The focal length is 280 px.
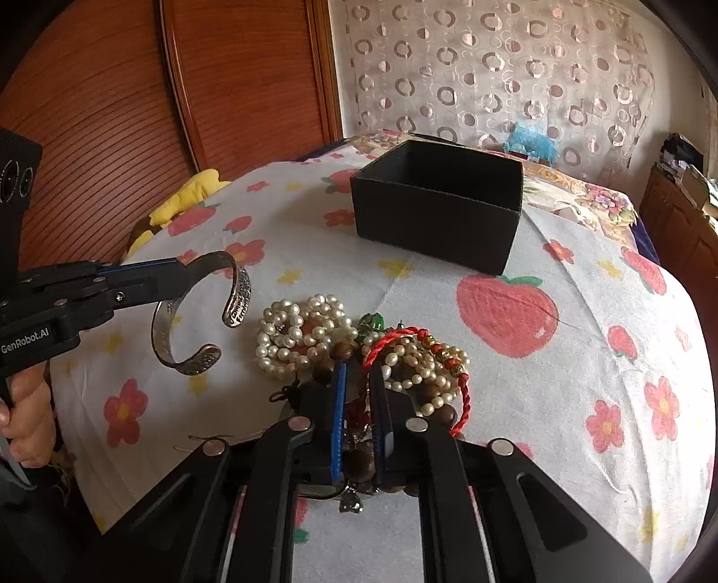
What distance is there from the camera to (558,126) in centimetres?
119.6

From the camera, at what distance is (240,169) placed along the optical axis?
863 mm

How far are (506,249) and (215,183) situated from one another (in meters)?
0.63

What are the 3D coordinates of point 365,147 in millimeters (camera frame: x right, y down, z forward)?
(31, -684, 1088)

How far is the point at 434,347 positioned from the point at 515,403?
57 mm

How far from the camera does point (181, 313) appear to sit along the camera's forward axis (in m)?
0.19

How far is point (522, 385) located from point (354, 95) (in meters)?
2.37

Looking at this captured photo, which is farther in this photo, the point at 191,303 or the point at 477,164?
the point at 477,164

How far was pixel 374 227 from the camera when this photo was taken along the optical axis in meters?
0.22

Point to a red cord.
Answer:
(394, 335)

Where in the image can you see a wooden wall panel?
(134,112)

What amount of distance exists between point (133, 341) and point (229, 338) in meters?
0.10

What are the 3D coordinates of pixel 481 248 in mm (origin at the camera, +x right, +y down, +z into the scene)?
(88, -38, 180)

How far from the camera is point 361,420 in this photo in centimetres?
10.8

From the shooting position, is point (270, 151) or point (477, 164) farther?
point (270, 151)

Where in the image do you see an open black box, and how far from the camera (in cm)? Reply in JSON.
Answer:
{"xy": [440, 215], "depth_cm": 18.0}

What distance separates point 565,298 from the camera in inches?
6.65

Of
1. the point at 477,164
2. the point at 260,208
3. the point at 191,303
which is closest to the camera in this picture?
the point at 191,303

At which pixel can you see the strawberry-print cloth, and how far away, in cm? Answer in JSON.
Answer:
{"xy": [560, 358], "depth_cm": 13.8}

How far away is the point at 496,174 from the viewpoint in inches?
9.17

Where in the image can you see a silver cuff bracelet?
(197, 314)

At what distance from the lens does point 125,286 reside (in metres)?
0.09
